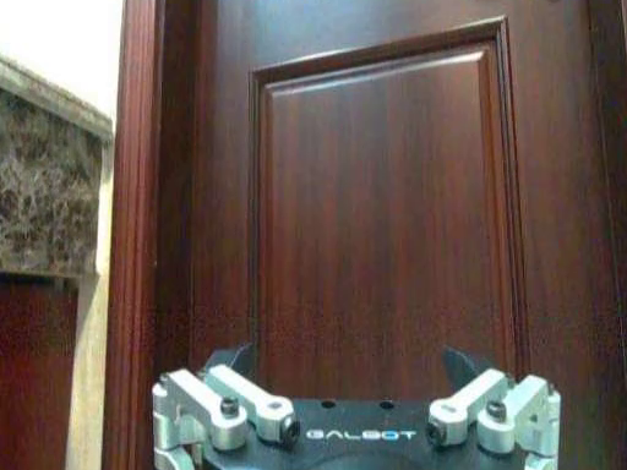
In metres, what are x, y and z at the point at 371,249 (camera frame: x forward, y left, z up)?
(0.664, -0.098, -0.017)

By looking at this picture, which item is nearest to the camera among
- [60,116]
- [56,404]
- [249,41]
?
[60,116]

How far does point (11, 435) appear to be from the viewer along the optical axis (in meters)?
0.600

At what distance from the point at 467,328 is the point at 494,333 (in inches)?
1.52

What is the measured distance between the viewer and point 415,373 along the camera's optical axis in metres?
0.626

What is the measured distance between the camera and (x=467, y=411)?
0.130 m

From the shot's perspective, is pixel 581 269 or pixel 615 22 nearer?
pixel 615 22

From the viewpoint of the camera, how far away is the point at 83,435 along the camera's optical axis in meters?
0.688

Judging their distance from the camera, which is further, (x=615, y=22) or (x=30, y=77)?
(x=30, y=77)

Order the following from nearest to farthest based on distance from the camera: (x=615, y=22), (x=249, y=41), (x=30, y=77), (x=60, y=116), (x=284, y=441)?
(x=284, y=441)
(x=615, y=22)
(x=30, y=77)
(x=60, y=116)
(x=249, y=41)

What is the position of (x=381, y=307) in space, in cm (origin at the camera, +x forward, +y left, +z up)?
(65.1, -11.2, -8.9)

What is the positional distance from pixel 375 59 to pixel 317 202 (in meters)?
0.213

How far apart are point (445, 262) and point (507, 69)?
25.1cm

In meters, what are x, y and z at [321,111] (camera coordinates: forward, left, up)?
(0.714, -0.015, 0.165)

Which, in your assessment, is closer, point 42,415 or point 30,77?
point 30,77

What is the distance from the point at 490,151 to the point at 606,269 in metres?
0.203

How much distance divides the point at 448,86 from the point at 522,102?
113 millimetres

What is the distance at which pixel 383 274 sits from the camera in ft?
2.146

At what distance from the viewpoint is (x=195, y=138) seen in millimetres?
779

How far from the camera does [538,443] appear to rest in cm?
14.7

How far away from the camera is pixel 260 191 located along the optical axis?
0.736 m

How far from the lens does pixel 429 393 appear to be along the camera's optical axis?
0.617m

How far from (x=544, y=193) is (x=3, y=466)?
84.0cm
